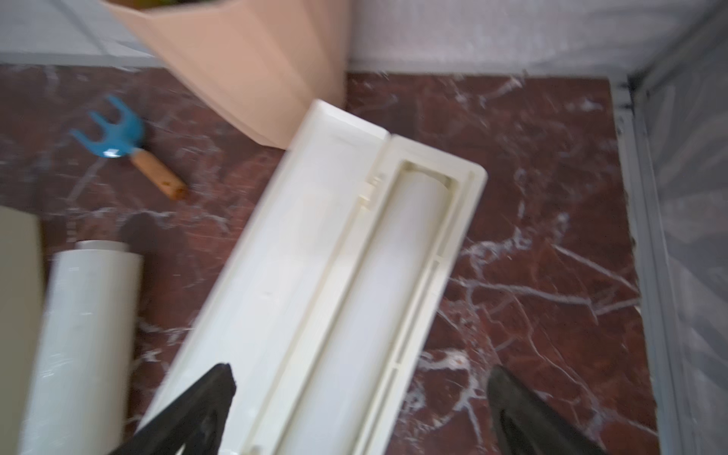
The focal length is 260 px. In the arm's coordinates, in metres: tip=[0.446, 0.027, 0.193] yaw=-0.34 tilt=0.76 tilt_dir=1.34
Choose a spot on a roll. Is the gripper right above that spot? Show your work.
Roll: at (393, 276)
Where the gripper would land: (372, 341)
Offset right in the picture ≈ 0.019 m
Offset up in the picture ≈ 0.049 m
Picture right, in the arm's axes = (cos(yaw), sin(yaw)) = (cos(-0.34), sin(-0.34)) = (0.943, -0.333)
Picture up, in the arm's axes = (-sin(yaw), cos(yaw)) = (0.333, 0.943)
Move = offset right × picture right + offset up × picture up = 0.019 × (0.943, -0.333) + 0.049 × (0.333, 0.943) = (0.034, 0.040) m
New position = tip + move = (0.446, 0.027) + (0.034, 0.040) = (0.480, 0.067) m
Length of the move = √(0.034² + 0.040²) = 0.052 m
Lined up (within 0.02 m)? 0.052 ≥ 0.02, so no
